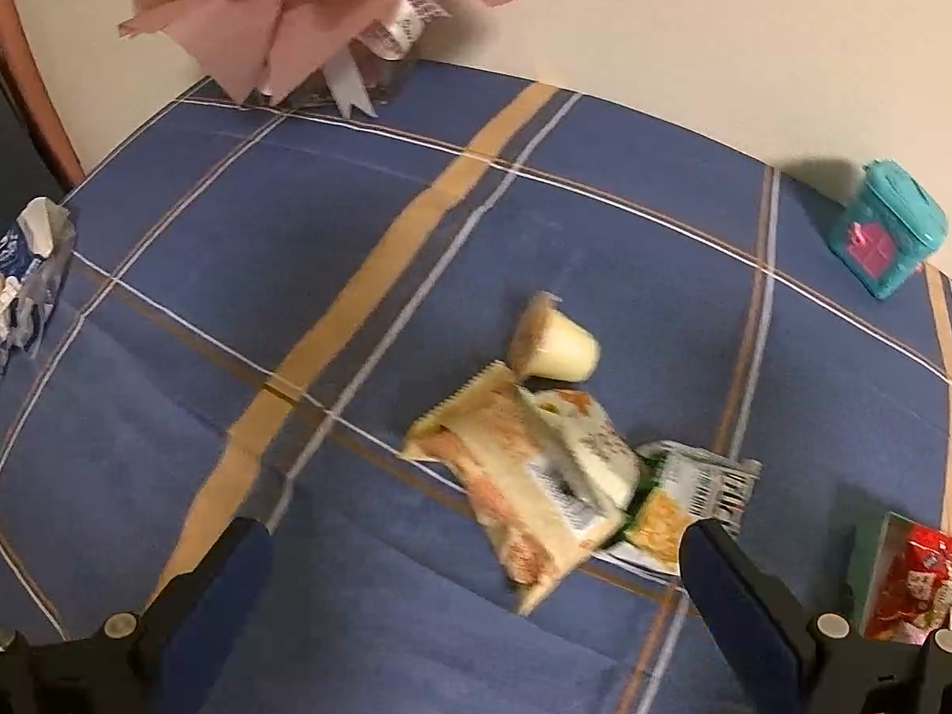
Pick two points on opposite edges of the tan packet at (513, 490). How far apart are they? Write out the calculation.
True size ≈ 9.1 cm
Edge pixels: (445, 401), (573, 568)
Apparent size = √((573 − 445)² + (568 − 401)²) = 210 px
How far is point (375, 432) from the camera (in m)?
0.243
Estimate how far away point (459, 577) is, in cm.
21.1
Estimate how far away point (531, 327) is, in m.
0.241
